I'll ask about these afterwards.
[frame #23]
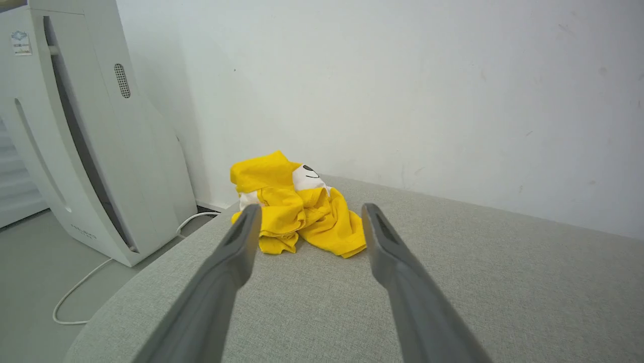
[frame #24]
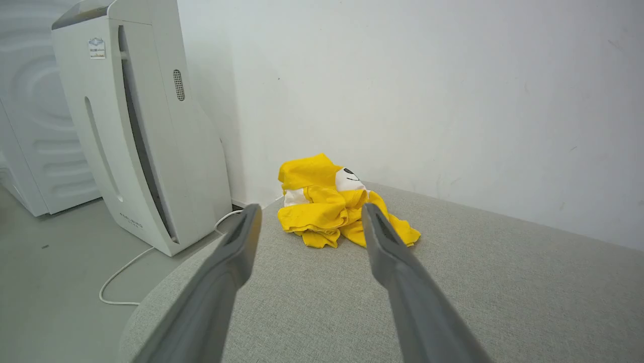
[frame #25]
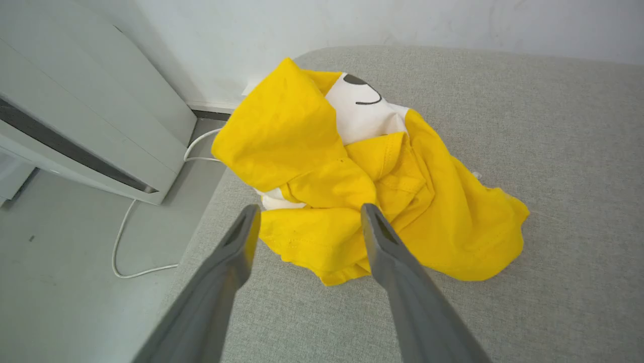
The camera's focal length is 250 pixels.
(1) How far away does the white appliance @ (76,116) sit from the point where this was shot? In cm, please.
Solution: 49.8 centimetres
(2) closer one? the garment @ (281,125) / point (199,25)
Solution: the garment @ (281,125)
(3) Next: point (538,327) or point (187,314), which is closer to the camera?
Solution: point (187,314)
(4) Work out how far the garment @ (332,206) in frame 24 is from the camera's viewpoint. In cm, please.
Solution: 35.4 centimetres
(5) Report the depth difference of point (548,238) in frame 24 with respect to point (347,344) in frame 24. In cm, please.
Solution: 15.1 centimetres
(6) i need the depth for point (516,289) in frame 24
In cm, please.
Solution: 27.7 centimetres
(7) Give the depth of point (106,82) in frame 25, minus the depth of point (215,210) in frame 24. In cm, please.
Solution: -50.0 centimetres
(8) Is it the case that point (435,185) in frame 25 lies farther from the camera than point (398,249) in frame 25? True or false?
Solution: true
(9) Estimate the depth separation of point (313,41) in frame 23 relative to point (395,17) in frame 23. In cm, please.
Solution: 8.8 centimetres
